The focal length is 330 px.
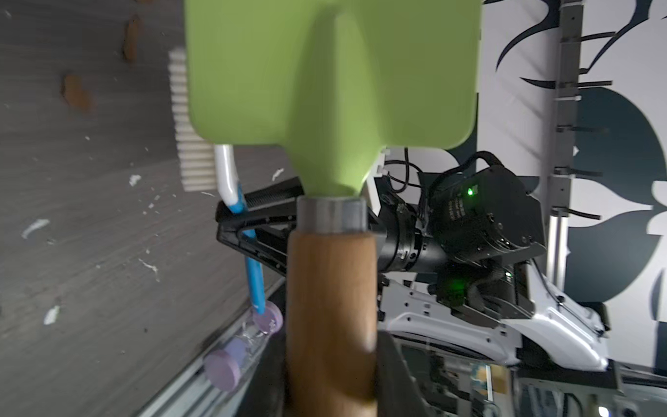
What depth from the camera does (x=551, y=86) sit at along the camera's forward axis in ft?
2.033

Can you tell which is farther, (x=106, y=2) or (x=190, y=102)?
(x=106, y=2)

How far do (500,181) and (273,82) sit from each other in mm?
211

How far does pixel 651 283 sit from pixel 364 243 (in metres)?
0.833

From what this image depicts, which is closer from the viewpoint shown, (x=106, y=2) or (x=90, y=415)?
(x=106, y=2)

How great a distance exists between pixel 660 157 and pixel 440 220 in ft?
1.991

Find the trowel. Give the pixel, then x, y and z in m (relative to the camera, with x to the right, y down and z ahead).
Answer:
(329,38), at (-0.001, -0.035, 0.068)

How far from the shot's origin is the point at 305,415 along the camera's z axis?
7.3 centimetres

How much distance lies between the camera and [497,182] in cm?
23.3

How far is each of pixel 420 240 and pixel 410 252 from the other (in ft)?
0.043

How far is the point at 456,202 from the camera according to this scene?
0.242 metres

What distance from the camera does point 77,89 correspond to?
222mm

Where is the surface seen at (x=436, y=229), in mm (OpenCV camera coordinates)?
(79, 13, 257)

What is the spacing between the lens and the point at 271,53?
69mm

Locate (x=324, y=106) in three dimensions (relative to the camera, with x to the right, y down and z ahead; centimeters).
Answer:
(-0.2, -2.1, 7.0)

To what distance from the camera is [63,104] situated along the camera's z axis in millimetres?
216

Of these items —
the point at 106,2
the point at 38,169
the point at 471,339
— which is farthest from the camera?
the point at 471,339

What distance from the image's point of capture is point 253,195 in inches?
9.02
